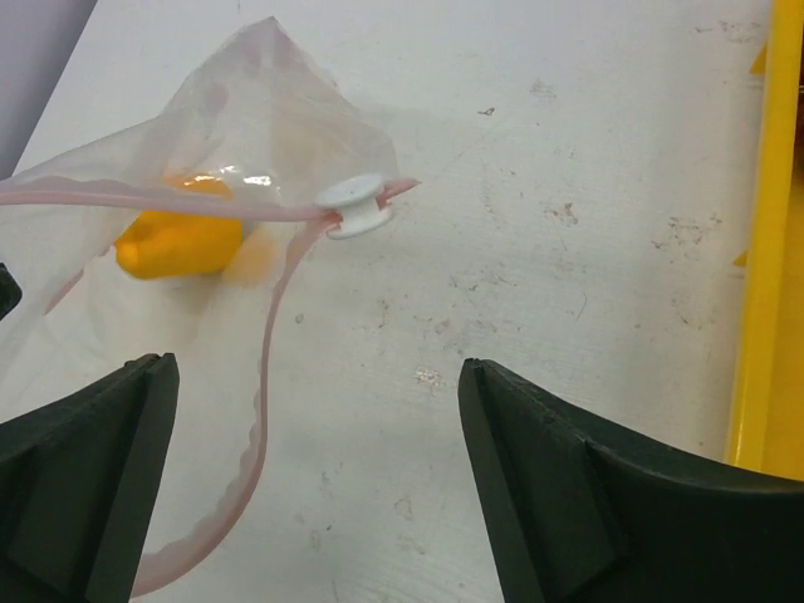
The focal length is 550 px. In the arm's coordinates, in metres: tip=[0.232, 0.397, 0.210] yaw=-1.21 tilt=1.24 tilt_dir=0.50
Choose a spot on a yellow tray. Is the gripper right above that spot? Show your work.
Yellow tray: at (795, 439)
Where the gripper would land: (441, 437)
Offset right in the picture ~ 0.175 m
Offset up in the picture ~ -0.007 m
Picture right, in the arm's axes = (cos(yaw), sin(yaw)) = (cos(-1.21), sin(-1.21)) = (0.353, -0.936)
Picture up, in the arm's axes = (-sin(yaw), cos(yaw)) = (0.936, 0.353)
Move = offset right * picture right + offset up * picture up = 0.175 * (0.353, -0.936) + (-0.007) * (0.936, 0.353) = (0.055, -0.166) m
New position = tip + move = (0.232, 0.397) + (0.055, -0.166) = (0.287, 0.231) m
Distance to move = sqrt(0.055**2 + (-0.166)**2) = 0.175 m
Lined up (within 0.02 m)? 0.175 >= 0.02, so no
